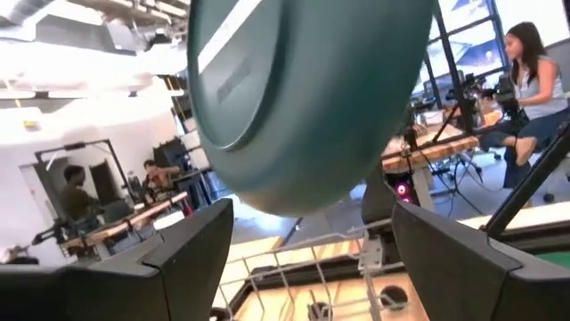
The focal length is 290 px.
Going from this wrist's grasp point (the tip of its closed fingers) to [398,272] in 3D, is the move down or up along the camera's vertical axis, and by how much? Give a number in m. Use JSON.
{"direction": "down", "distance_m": 0.201}

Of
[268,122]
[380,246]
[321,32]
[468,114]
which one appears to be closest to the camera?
[321,32]

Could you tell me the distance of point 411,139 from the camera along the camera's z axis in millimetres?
2095

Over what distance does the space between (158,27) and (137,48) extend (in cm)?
42.2

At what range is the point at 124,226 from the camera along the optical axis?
9.903 ft

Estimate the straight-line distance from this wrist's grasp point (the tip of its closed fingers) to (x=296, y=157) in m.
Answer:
0.03

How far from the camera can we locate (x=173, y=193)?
3938mm

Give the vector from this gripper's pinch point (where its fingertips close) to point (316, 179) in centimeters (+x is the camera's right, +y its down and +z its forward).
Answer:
(0.2, -1.2, 1.6)

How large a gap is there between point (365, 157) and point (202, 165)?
190.99 inches

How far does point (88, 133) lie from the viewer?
402.0 cm

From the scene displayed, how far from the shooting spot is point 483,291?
6.4 centimetres

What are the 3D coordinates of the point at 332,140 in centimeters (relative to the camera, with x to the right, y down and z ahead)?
(1.8, -0.9, 11.7)

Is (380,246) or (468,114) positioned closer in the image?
(380,246)

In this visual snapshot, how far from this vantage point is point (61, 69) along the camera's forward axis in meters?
3.49

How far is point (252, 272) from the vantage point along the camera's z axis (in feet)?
2.56

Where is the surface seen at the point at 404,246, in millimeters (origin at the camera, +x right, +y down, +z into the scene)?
(39, 28, 96)

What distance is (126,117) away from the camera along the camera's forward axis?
4.47 meters

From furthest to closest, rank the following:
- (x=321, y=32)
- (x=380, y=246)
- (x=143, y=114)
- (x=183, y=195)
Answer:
(x=143, y=114) > (x=183, y=195) > (x=380, y=246) > (x=321, y=32)

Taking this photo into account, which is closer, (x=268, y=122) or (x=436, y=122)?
(x=268, y=122)

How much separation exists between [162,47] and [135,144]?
1.60m

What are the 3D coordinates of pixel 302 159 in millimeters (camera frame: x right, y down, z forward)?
(6, -2, 123)

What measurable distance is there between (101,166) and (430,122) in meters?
4.01

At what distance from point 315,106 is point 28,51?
12.402 feet

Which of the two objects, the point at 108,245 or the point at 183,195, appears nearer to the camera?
the point at 108,245

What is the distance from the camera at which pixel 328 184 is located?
12.7 cm

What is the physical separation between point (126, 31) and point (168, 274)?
421.6cm

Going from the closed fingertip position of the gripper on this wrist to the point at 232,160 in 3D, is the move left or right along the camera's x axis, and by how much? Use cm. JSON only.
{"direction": "left", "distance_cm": 3.9}
